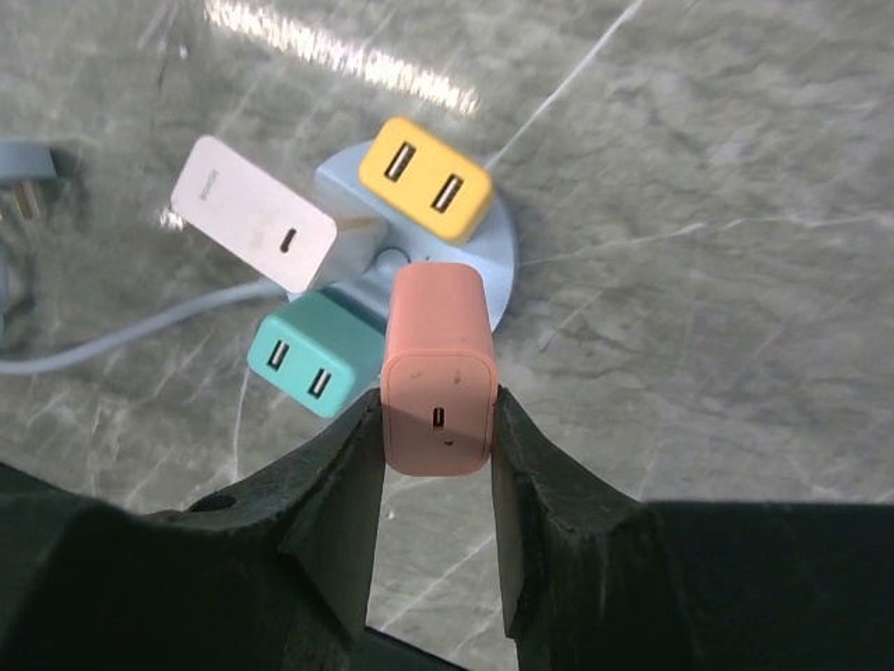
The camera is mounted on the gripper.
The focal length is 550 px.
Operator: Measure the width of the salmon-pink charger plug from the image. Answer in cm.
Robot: 2.6 cm
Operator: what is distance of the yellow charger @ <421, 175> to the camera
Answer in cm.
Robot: 17.3 cm
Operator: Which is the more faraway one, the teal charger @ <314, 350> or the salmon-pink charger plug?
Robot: the teal charger
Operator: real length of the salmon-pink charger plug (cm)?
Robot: 5.8 cm
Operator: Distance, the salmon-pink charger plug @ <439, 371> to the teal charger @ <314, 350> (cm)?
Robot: 7.9 cm
